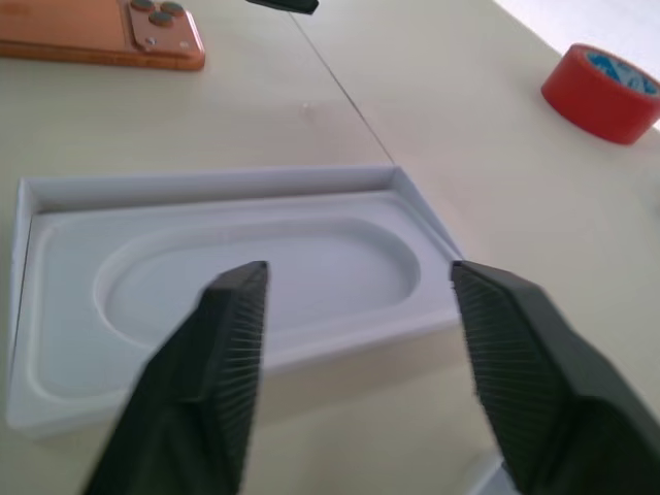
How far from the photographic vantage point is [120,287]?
15.9cm

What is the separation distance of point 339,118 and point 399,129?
0.159 feet

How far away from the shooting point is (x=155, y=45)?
0.896 ft

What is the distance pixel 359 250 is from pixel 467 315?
12.4cm

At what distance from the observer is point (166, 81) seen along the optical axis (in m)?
0.27

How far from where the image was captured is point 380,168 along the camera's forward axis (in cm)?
24.8

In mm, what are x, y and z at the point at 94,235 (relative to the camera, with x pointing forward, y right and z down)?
(172, -98, -5)

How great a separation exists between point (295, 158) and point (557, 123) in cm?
31.0

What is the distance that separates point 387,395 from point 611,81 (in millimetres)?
421

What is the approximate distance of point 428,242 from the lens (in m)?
0.23

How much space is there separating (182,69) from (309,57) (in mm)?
116

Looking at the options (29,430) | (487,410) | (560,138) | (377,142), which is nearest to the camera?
(487,410)

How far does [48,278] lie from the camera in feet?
0.50

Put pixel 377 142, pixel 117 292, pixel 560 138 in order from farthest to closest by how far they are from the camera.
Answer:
1. pixel 560 138
2. pixel 377 142
3. pixel 117 292

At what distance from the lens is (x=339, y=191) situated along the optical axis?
9.59 inches

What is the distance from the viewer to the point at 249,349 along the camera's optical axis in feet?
0.25

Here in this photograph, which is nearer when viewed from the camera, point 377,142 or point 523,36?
point 377,142

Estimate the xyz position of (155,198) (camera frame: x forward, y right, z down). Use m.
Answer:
(0.195, -0.081, -0.023)

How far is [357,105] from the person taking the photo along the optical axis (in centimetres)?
31.8

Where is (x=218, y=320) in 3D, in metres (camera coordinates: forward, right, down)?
(0.070, -0.018, 0.013)

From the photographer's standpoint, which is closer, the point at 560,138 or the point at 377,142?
the point at 377,142

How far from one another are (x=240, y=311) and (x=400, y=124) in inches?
10.85
